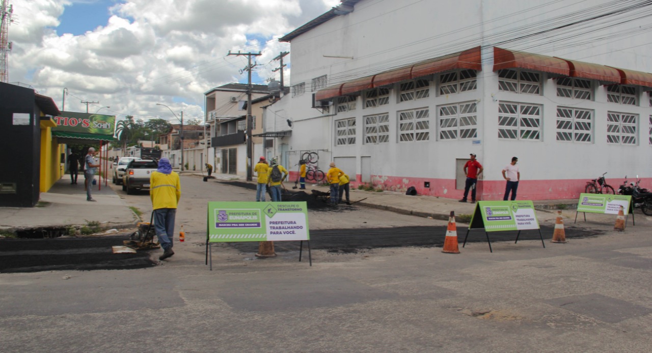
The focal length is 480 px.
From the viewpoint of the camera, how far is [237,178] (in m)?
38.9

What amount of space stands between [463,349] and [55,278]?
5.68 m

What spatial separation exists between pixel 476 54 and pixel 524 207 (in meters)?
9.26

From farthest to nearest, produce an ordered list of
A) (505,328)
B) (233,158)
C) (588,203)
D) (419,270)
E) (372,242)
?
1. (233,158)
2. (588,203)
3. (372,242)
4. (419,270)
5. (505,328)

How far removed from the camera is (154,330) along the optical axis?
4.71 meters

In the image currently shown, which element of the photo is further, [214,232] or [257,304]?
[214,232]

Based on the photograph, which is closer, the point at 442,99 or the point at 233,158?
the point at 442,99

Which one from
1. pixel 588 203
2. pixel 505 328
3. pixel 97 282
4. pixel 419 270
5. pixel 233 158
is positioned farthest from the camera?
pixel 233 158

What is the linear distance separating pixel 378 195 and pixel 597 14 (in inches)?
497

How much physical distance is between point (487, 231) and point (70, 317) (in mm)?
7938

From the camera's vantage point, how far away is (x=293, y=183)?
3134 cm

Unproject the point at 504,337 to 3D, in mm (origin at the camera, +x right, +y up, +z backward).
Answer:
(1771, -1609, -4727)

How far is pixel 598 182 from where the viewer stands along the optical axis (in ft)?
67.4

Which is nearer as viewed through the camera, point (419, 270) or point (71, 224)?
point (419, 270)

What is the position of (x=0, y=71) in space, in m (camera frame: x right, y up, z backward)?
(-25.83, 8.31, -37.72)

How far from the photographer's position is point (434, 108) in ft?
67.4

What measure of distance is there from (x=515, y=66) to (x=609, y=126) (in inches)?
300

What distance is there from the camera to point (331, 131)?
28078mm

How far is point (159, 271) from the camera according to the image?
24.7 feet

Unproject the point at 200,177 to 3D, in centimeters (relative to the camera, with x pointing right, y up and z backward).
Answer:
(-1091, -7, -4128)

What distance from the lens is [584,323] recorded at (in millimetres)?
5223

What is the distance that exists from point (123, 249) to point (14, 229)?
350 centimetres

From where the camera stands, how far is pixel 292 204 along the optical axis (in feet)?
27.8
